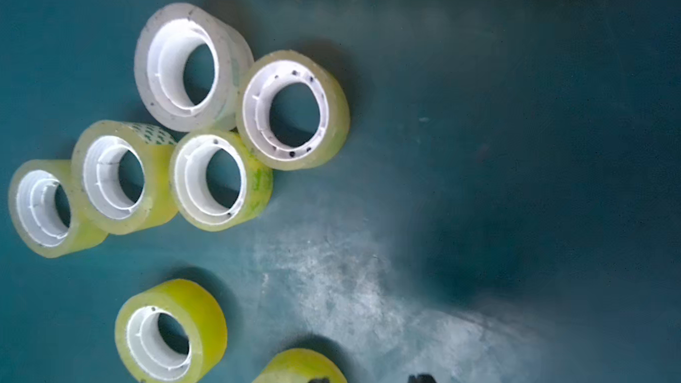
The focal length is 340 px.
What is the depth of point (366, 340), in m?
0.15
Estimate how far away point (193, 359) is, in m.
0.16
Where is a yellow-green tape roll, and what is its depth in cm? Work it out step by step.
Pixel: (44, 232)
Opposite edges: (26, 162), (71, 252)
Size in the image = √((71 - 26)² + (252 - 162)²) = 101 px
Real size ≈ 4.7 cm
Depth = focal length · real size / size in the image = 340 · 4.7 / 101 = 15.8 cm
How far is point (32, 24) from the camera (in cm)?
17.7
